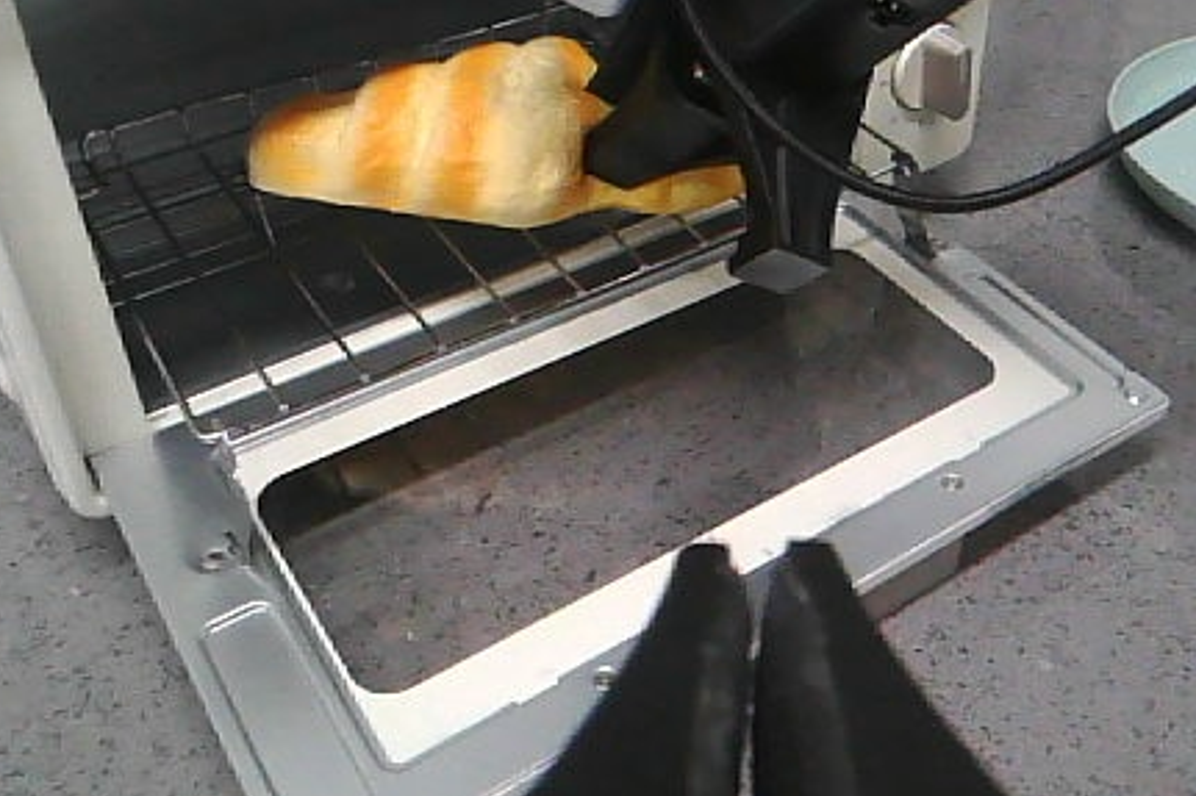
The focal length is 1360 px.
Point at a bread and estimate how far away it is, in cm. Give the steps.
Location: (473, 134)
Edge pixels: (483, 46), (500, 225)
Span in the image = √((500 − 483)² + (225 − 46)²) = 180 px
Real span ≈ 5.7 cm
Distance = focal length × real span ÷ span in the image = 1360 × 5.7 ÷ 180 = 43.1 cm
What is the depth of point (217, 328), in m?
0.439
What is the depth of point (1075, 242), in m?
0.566
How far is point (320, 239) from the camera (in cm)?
47.0
